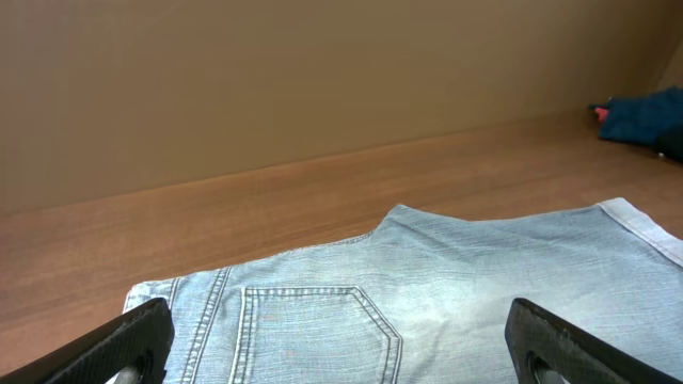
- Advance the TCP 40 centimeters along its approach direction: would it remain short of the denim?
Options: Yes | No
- No
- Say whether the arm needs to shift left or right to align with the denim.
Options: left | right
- right
